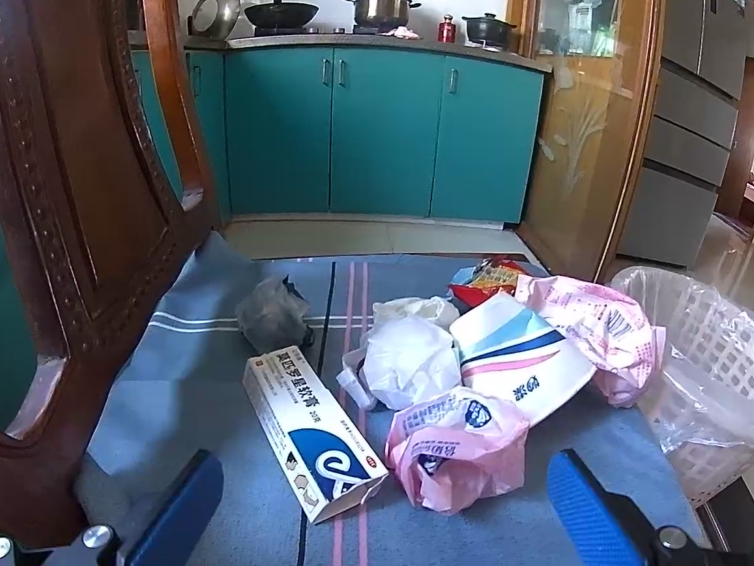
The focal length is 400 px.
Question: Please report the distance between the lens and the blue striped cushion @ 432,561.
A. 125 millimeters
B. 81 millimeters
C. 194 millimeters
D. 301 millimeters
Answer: C.

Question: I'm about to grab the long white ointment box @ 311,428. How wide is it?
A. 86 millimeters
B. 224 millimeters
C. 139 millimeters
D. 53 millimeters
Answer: D.

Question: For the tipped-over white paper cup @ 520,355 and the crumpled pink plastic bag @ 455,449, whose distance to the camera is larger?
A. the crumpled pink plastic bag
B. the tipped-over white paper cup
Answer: B.

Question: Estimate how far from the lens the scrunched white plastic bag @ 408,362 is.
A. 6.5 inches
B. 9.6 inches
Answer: B.

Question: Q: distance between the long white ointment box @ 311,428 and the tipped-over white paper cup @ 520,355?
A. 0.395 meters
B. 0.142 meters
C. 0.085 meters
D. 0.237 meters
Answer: B.

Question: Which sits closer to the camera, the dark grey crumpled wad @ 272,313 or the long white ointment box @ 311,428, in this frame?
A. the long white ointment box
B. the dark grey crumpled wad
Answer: A.

